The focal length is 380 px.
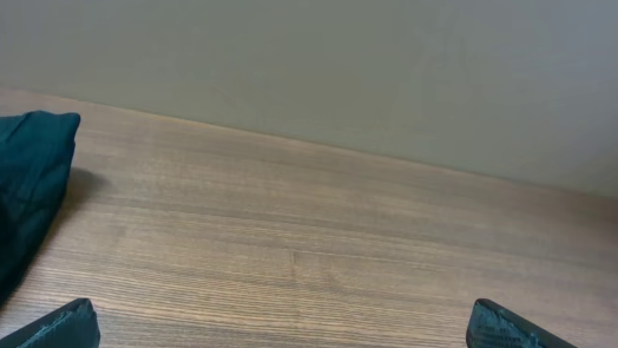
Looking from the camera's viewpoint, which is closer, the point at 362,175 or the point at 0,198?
the point at 0,198

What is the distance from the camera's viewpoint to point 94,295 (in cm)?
27.7

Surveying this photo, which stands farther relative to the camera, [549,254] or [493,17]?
[493,17]

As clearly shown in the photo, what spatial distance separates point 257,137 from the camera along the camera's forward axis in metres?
0.599

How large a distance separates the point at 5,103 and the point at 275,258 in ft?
1.434

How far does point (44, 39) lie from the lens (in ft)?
1.679

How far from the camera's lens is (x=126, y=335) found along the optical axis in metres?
0.257

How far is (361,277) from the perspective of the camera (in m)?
0.377

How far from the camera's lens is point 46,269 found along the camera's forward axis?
0.285 metres

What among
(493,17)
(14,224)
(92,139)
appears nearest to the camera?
(14,224)

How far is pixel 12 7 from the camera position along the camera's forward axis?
1.601 ft

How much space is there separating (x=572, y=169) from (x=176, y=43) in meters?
0.714

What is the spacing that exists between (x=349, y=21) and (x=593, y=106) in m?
0.439

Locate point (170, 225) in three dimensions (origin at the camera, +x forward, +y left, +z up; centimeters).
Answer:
(36.9, 13.7, -5.1)

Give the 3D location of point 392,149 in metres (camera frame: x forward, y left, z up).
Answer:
(0.660, -0.139, 0.041)

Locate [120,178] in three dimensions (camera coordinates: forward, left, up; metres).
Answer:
(0.413, 0.210, -0.005)

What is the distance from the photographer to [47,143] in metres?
0.343

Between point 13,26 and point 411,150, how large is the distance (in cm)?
62.2

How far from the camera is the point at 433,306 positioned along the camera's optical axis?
14.50 inches

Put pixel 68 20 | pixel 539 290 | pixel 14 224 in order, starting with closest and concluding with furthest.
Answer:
1. pixel 14 224
2. pixel 539 290
3. pixel 68 20

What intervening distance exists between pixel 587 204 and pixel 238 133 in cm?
62.4

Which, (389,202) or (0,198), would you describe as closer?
(0,198)

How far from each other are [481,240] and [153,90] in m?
0.504
